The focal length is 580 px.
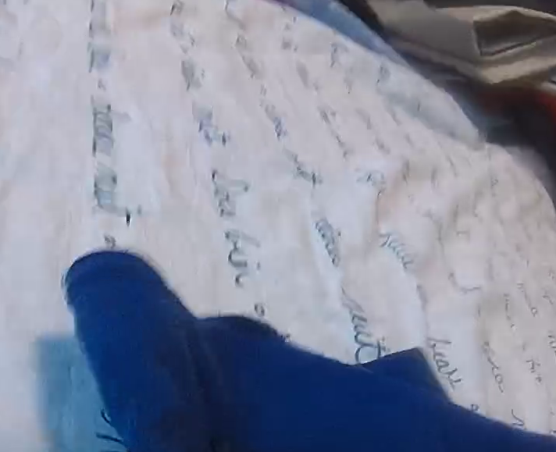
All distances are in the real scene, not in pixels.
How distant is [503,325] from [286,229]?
19.7 centimetres

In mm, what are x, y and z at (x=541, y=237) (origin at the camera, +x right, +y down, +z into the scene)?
(316, 4, 645)

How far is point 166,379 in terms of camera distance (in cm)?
13.9

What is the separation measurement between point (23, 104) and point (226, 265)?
0.396ft

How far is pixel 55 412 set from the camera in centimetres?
15.1

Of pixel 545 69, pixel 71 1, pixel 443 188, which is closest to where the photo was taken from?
pixel 71 1

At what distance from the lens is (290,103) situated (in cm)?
43.8

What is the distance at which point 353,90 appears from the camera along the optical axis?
0.56 metres

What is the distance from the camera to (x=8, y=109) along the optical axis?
239mm

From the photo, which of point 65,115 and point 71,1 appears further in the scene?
point 71,1

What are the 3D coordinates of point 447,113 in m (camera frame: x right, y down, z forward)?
(0.215, -0.144, 0.703)

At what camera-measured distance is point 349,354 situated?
258mm

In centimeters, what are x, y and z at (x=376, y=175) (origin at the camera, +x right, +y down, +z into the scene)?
(7.4, -3.8, 42.8)

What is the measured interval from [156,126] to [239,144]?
56 millimetres

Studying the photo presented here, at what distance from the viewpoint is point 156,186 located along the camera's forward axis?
0.859 ft

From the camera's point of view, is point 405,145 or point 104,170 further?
point 405,145

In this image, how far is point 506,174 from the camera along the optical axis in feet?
2.29

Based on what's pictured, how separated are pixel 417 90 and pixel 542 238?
0.23m

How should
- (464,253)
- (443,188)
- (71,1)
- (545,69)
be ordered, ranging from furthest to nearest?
1. (545,69)
2. (443,188)
3. (464,253)
4. (71,1)

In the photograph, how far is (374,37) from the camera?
764 millimetres

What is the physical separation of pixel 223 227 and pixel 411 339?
0.382ft

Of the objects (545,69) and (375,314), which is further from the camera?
(545,69)

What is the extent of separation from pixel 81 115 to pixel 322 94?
27.1 centimetres
